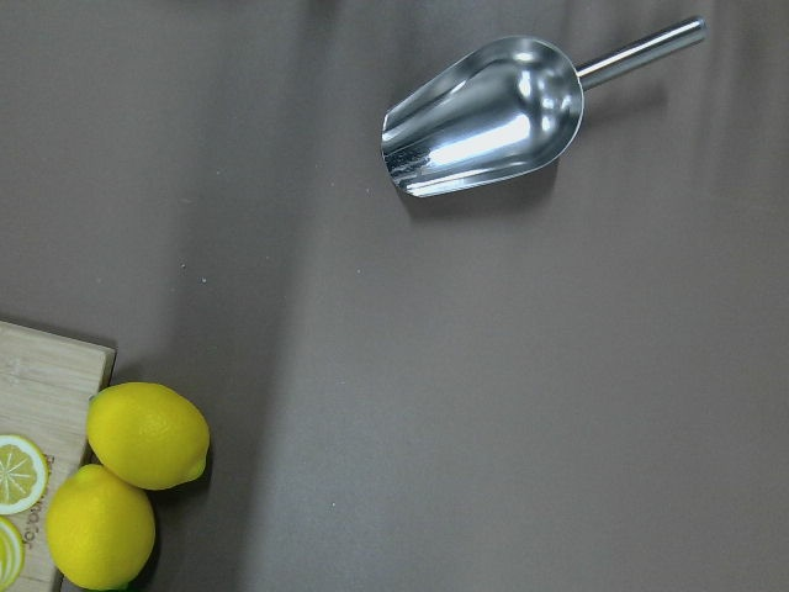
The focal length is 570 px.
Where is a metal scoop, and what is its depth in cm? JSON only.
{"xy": [499, 114], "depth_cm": 42.4}
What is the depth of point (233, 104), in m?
0.44
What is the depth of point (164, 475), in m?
0.39
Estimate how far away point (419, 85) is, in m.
0.45
